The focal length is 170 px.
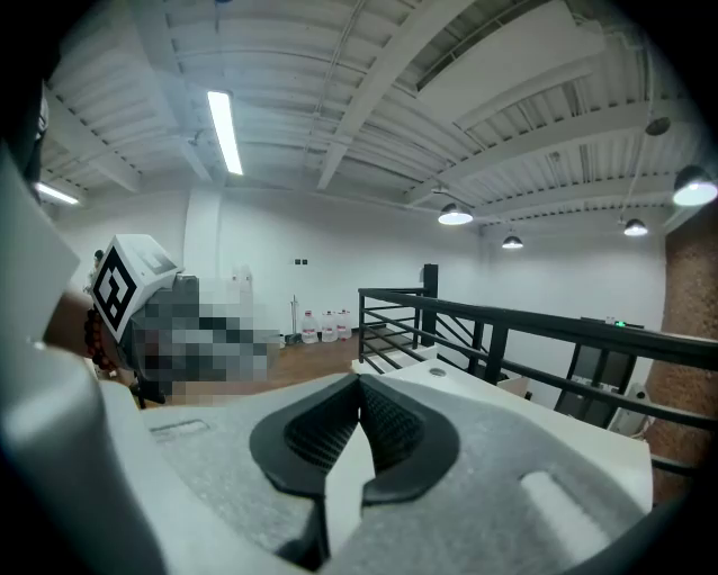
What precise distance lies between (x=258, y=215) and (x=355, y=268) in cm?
187.4

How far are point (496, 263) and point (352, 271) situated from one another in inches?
174.49

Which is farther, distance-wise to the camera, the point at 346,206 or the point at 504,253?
the point at 504,253

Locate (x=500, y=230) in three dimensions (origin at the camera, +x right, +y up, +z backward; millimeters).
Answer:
(4256, 1746, -4117)

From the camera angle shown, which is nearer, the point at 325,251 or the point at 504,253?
the point at 325,251

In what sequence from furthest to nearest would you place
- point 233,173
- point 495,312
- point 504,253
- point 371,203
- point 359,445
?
point 504,253 → point 371,203 → point 233,173 → point 495,312 → point 359,445

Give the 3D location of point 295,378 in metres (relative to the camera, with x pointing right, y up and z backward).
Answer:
(-0.746, -1.067, -1.782)

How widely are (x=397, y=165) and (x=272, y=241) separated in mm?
2407

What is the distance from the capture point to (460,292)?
4.262 m

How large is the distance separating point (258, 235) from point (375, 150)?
7.224ft

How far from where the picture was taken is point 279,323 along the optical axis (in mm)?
2589

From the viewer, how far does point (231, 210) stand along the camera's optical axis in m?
2.189

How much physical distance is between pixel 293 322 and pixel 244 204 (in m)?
2.091

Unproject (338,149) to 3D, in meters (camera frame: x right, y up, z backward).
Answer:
(-0.257, 1.703, -1.749)

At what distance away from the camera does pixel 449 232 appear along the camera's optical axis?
4049mm

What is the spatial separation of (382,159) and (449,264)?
3.000 metres

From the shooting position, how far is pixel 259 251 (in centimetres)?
242.7

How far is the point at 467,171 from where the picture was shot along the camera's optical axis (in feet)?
6.673

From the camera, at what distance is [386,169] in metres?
2.566

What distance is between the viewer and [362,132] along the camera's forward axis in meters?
1.743

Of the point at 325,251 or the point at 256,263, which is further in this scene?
the point at 325,251

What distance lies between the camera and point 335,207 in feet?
9.439

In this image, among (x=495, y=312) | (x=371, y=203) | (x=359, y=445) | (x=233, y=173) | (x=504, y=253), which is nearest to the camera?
(x=359, y=445)
